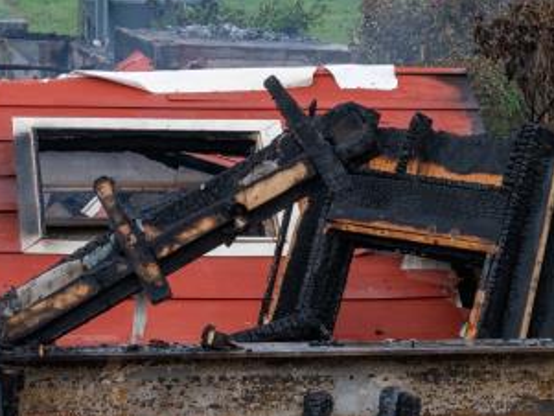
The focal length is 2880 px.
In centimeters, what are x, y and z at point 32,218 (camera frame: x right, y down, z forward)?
(-123, 5, 1451)

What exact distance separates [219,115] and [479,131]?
1524 mm

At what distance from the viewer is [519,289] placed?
11.2 meters

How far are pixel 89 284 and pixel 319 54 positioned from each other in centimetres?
2646

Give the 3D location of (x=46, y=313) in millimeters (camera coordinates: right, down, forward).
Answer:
(-771, 355, 9661)

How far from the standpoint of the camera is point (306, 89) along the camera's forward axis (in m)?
15.9

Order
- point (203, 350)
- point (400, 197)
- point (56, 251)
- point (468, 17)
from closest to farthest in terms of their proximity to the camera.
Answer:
point (203, 350) → point (400, 197) → point (56, 251) → point (468, 17)

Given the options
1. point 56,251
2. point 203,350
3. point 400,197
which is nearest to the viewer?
point 203,350

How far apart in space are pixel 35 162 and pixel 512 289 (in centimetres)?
426

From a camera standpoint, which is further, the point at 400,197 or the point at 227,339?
the point at 400,197

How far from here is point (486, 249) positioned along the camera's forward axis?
37.6 ft

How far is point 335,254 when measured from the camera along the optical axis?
12.6 meters

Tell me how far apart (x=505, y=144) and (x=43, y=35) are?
98.0 ft

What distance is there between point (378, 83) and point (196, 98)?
109cm

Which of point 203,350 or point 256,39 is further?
point 256,39

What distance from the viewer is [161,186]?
65.2ft

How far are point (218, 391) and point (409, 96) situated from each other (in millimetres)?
7033

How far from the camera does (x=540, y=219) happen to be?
11253mm

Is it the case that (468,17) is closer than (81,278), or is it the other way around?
(81,278)

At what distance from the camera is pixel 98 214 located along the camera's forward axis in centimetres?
1889

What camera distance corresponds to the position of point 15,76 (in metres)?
37.7

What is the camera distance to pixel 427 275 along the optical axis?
1445 cm

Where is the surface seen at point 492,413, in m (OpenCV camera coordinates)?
(0.71, 0.68, 9.56)
